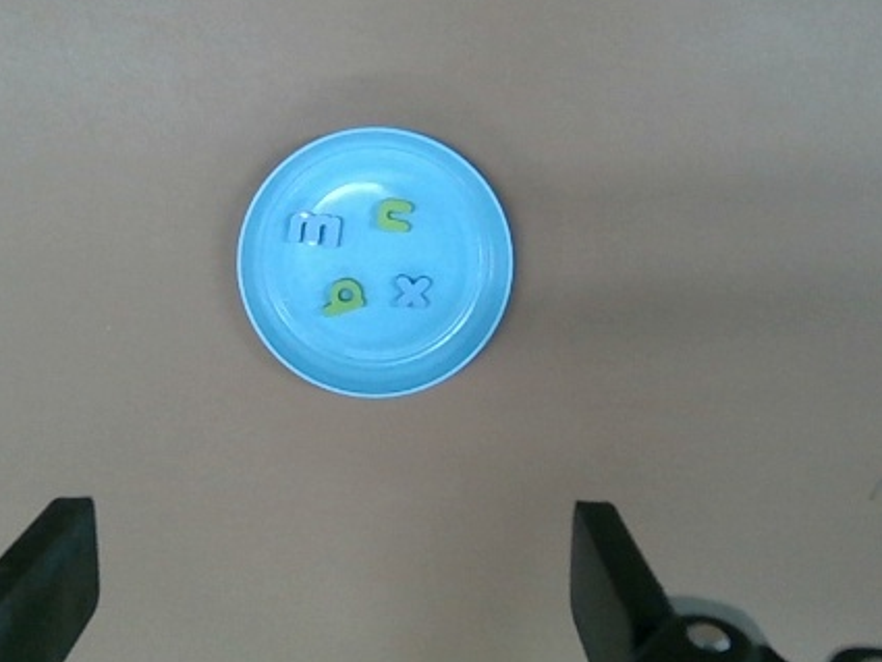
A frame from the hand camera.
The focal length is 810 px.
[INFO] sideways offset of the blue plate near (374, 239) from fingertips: right by 0.1 in
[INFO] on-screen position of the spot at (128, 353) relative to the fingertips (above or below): above
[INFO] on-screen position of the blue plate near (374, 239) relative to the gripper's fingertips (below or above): above
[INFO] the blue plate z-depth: 23.7 in
